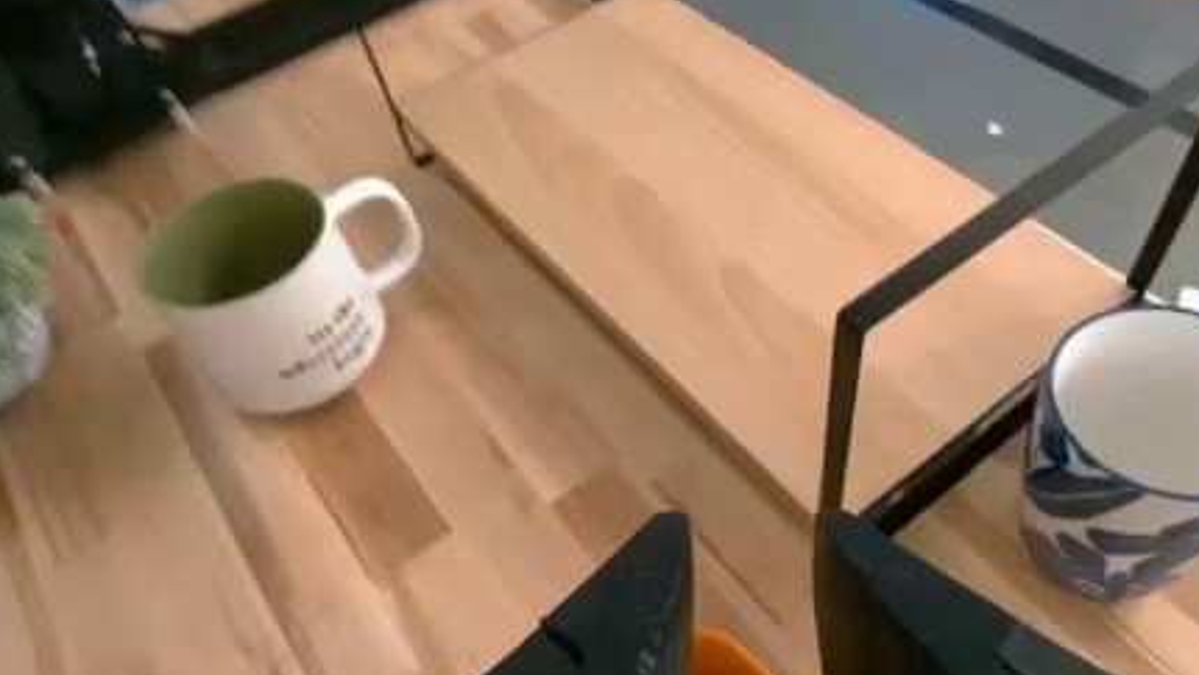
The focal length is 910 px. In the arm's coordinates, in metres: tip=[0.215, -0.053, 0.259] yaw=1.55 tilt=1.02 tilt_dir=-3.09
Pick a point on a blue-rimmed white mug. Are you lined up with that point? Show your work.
Blue-rimmed white mug: at (1169, 428)
Going straight down, the gripper lands: below the picture
Error right in the picture ≈ 0.141 m
Error up in the picture ≈ 0.132 m
Picture right, in the arm's axes = (cos(yaw), sin(yaw)) = (cos(1.55), sin(1.55)) = (0.021, 1.000)
Picture up, in the arm's axes = (-sin(yaw), cos(yaw)) = (-1.000, 0.021)
Move = error right × picture right + error up × picture up = 0.141 × (0.021, 1.000) + 0.132 × (-1.000, 0.021) = (-0.129, 0.144) m
New position = tip + move = (0.215, -0.053) + (-0.129, 0.144) = (0.086, 0.091) m
Distance to move = √((-0.129)² + 0.144²) = 0.193 m
Lined up (within 0.02 m)? 0.193 ≥ 0.02, so no
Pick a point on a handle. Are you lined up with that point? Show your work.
Handle: at (363, 191)
Going straight down, the gripper lands: below the picture
Error right in the picture ≈ -0.201 m
Error up in the picture ≈ 0.327 m
Picture right, in the arm's axes = (cos(yaw), sin(yaw)) = (cos(1.55), sin(1.55)) = (0.021, 1.000)
Picture up, in the arm's axes = (-sin(yaw), cos(yaw)) = (-1.000, 0.021)
Move = error right × picture right + error up × picture up = -0.201 × (0.021, 1.000) + 0.327 × (-1.000, 0.021) = (-0.331, -0.194) m
New position = tip + move = (0.215, -0.053) + (-0.331, -0.194) = (-0.116, -0.247) m
Distance to move = √((-0.331)² + (-0.194)²) = 0.384 m
Lined up (within 0.02 m)? 0.384 ≥ 0.02, so no
